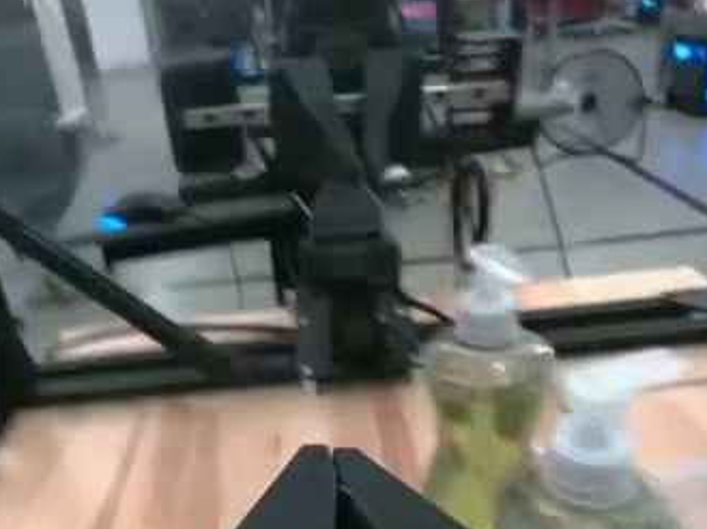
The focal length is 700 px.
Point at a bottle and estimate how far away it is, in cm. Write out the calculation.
Pixel: (486, 362)
Edges: (425, 373), (543, 407)
Size in pixels = √((543 - 425)² + (407 - 373)²) = 123 px
True size ≈ 5.8 cm
Distance from the camera = focal length · true size / size in pixels = 700 · 5.8 / 123 = 33.0 cm
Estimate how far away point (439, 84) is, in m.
0.394
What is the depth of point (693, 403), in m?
0.602
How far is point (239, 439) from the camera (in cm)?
65.0
